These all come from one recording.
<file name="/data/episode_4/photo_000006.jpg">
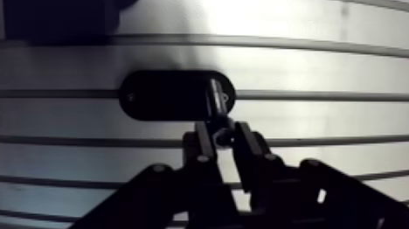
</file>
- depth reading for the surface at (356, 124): 13.3 inches
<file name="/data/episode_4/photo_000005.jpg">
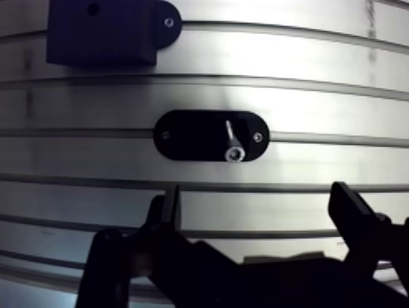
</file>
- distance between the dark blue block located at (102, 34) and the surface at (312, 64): 7.4 inches
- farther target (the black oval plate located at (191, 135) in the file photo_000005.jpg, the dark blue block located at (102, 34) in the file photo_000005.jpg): the black oval plate
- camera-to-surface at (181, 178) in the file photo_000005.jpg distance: 11.6 inches
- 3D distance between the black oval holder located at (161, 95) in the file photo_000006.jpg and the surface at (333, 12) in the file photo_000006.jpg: 7.1 inches
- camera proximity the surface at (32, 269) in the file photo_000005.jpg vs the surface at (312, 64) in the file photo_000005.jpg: the surface at (312, 64) in the file photo_000005.jpg
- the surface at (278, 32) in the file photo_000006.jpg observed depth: 11.5 inches
